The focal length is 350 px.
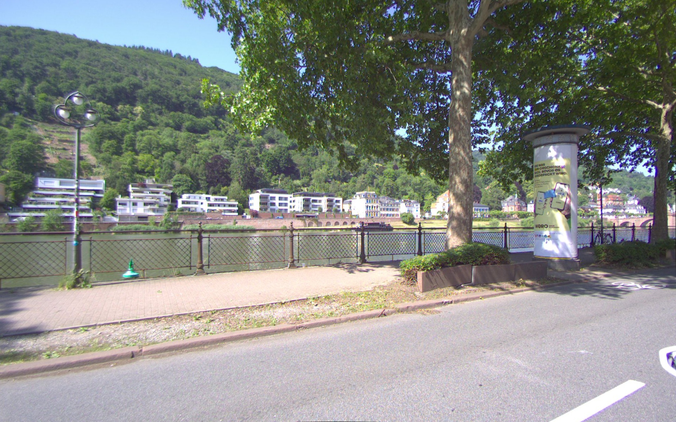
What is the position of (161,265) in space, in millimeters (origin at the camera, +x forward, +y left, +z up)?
(8368, 4321, -1203)

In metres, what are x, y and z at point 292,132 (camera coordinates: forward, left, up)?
(9.40, 1.31, 2.12)

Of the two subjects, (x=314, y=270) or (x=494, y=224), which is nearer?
(x=314, y=270)

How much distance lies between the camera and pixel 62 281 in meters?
7.05

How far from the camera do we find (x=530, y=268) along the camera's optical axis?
9114 mm

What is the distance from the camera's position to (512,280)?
8422 millimetres

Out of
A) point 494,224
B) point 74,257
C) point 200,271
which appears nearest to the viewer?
point 74,257

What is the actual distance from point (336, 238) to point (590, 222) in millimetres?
15986

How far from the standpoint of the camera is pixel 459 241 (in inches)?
347

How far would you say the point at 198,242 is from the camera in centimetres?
878

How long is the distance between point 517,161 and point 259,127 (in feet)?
51.6

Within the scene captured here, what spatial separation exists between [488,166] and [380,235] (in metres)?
13.7

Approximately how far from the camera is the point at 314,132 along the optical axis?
924 cm

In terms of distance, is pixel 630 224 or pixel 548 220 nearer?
pixel 548 220

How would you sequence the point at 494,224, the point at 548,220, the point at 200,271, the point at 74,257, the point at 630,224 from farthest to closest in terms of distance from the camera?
the point at 630,224 → the point at 494,224 → the point at 548,220 → the point at 200,271 → the point at 74,257

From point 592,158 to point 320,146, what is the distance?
68.3ft

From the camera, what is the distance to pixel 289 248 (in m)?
10.0

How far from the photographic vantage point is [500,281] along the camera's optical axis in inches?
320

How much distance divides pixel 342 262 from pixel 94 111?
7226 millimetres

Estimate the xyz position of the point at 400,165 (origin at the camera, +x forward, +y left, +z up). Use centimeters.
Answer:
(1772, -308, 237)

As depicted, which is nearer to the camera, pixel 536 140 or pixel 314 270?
pixel 314 270

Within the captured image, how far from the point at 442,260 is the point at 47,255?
8.43 meters

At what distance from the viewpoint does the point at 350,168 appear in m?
10.3
